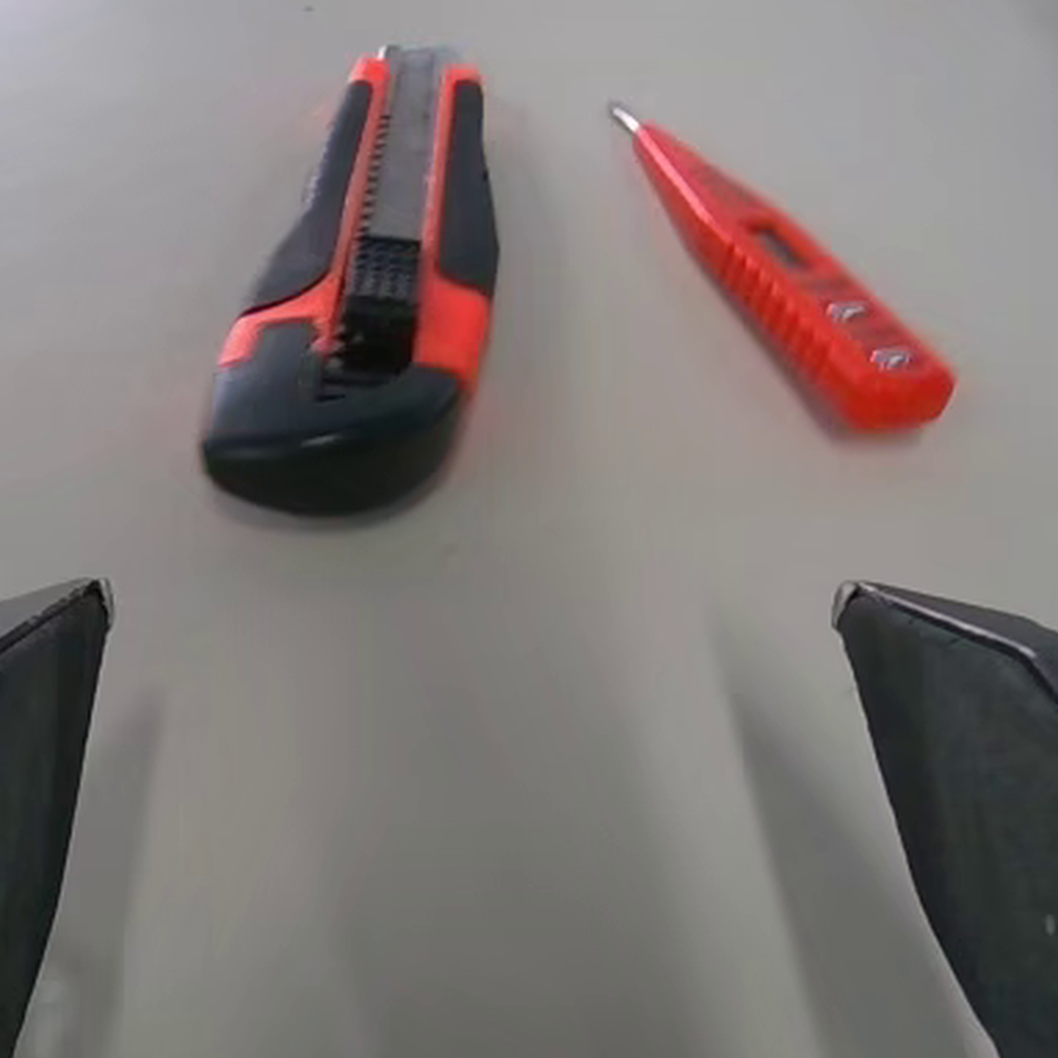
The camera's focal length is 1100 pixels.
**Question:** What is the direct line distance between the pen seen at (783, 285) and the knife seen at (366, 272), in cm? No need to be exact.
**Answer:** around 7 cm

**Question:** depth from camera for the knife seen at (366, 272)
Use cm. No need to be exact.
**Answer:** around 17 cm

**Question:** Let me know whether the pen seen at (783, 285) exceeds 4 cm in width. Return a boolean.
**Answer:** false

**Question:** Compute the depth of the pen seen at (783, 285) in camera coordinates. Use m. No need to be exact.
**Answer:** around 0.18 m

